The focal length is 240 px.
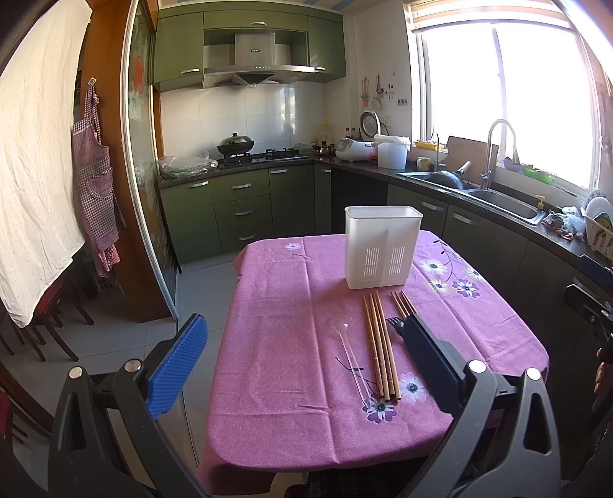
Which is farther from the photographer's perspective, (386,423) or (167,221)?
(167,221)

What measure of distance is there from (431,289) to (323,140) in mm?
2149

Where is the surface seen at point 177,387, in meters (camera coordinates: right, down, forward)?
(-0.053, 0.057, 0.076)

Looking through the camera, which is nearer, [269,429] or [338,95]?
[269,429]

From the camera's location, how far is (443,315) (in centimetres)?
38.2

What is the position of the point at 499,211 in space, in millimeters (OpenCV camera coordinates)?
(750, -152, 666)

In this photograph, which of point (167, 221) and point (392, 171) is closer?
point (392, 171)

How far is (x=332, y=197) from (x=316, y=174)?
294mm

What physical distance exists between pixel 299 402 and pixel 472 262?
918 millimetres

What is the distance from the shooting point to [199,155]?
192.8 cm

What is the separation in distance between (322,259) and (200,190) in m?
1.412

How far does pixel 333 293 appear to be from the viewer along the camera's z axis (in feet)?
1.536

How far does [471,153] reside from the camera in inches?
43.51

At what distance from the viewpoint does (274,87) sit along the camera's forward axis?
6.459 ft

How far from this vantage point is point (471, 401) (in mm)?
47

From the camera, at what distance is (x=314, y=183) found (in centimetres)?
200.3

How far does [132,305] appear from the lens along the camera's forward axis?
1.228 m

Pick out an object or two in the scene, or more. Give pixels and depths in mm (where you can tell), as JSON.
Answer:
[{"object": "clear plastic spoon", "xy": [351, 360]}, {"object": "black plastic fork", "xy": [395, 326], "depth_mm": 370}, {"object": "purple flowered cloth", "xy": [291, 307], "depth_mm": 437}, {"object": "white slotted utensil holder", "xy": [382, 248], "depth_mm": 426}, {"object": "sink", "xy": [510, 203]}, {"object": "wok", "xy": [236, 145], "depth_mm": 1728}]
